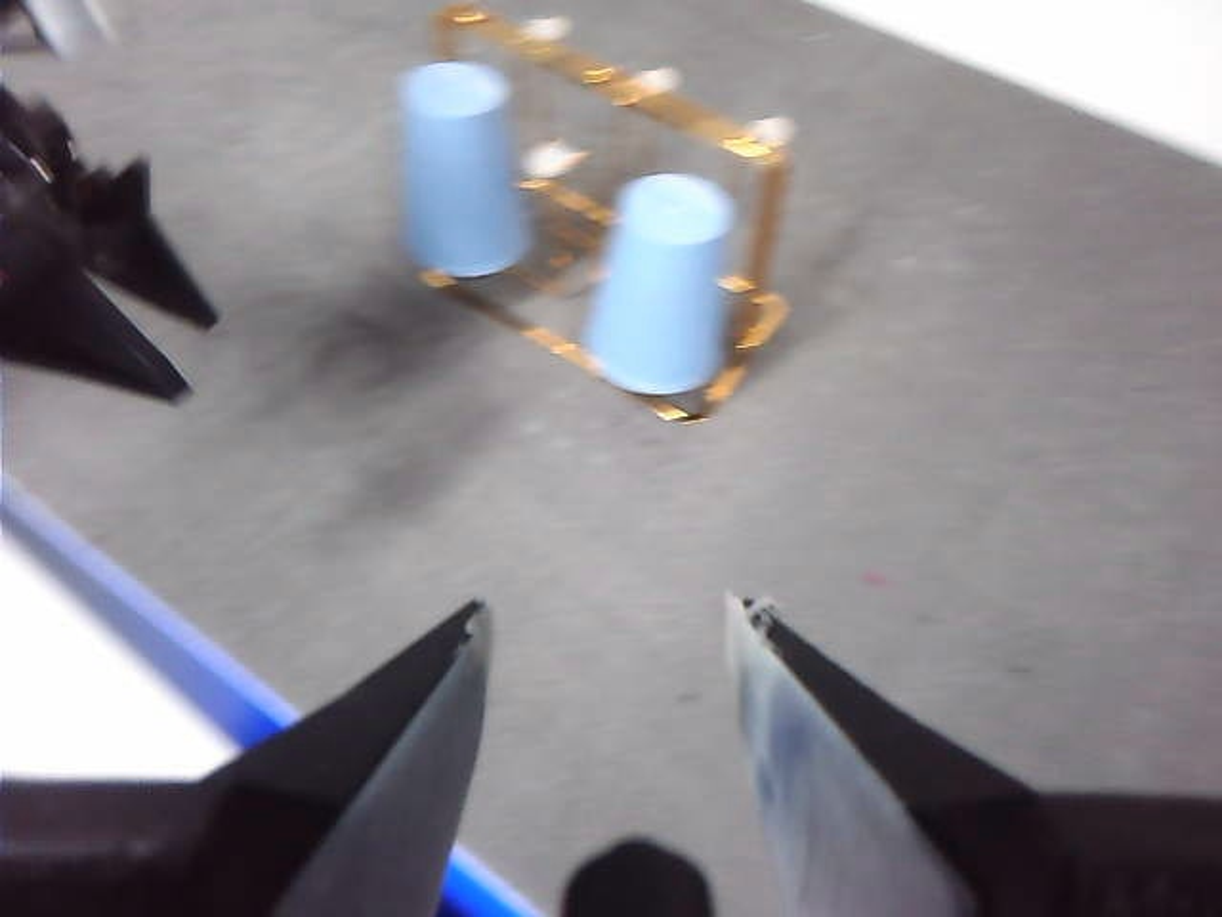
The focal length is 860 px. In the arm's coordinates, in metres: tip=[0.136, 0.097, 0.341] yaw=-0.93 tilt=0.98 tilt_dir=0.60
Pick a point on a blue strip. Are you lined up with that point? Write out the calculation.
Blue strip: at (270, 711)
Going straight down, the gripper lands at: (568, 911)
Offset right in the picture: about -0.158 m
Offset up in the picture: about 0.089 m
Picture right, in the arm's axes = (cos(yaw), sin(yaw)) = (cos(-0.93), sin(-0.93)) = (0.598, -0.802)
Picture up, in the arm's axes = (-sin(yaw), cos(yaw)) = (0.802, 0.598)
Move = offset right * picture right + offset up * picture up = -0.158 * (0.598, -0.802) + 0.089 * (0.802, 0.598) = (-0.023, 0.180) m
Goal = tip + move = (0.136, 0.097) + (-0.023, 0.180) = (0.113, 0.277) m
Distance to move = sqrt((-0.023)^2 + 0.180^2) = 0.181 m
Lined up (within 0.02 m)? 0.181 >= 0.02, so no
